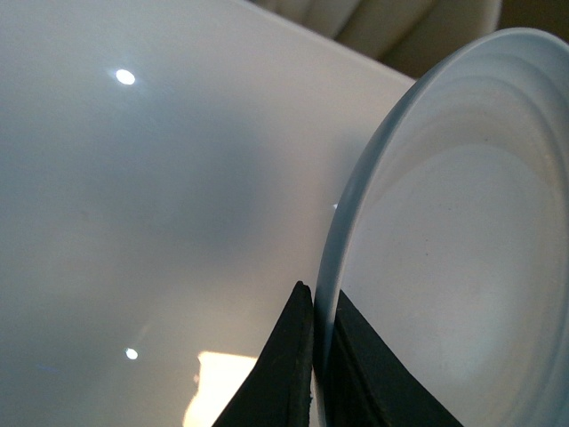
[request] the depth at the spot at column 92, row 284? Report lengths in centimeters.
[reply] about 35 centimeters
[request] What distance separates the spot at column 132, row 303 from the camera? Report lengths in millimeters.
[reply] about 365 millimeters
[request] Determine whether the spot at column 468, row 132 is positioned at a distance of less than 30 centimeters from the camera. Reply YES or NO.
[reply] YES
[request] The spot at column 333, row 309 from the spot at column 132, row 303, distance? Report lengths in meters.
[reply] about 0.33 meters
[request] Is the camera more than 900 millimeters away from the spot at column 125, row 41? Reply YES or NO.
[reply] NO
